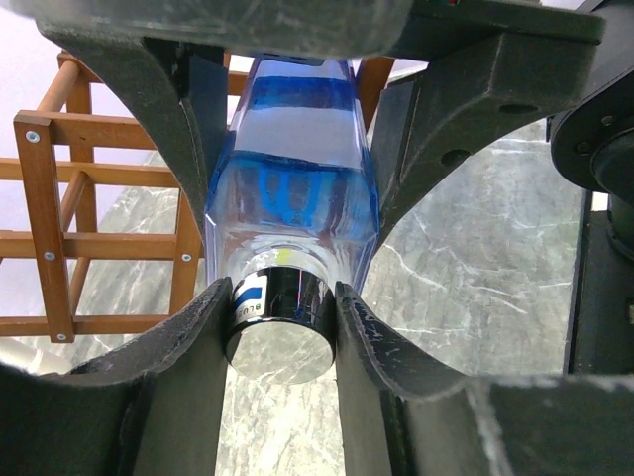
From where the picture was taken, the spot at x=76, y=189 is about 15.4 inches away.
The spot at x=527, y=34 appears at a camera distance of 3.5 inches.
The spot at x=482, y=409 appears at a camera distance of 1.4 inches.
The spot at x=356, y=314 sits 4.3 inches from the camera.
